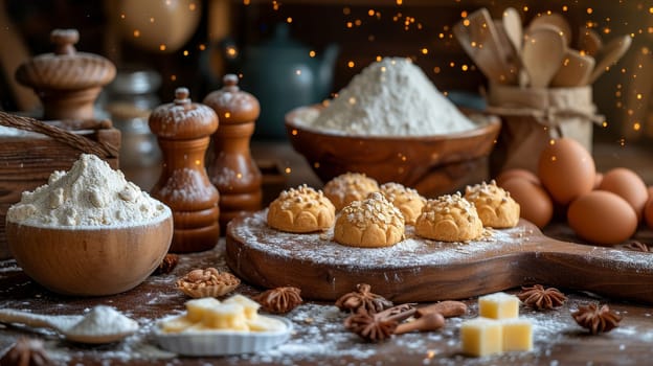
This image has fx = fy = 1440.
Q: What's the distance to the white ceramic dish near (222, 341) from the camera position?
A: 123.3cm
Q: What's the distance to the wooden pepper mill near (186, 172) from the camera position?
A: 148.9cm
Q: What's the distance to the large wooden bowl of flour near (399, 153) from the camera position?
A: 161.4cm
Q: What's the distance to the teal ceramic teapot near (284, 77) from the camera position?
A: 212.7cm
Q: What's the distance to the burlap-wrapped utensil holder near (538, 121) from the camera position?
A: 170.2cm
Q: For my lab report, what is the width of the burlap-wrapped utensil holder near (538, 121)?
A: 11.9cm
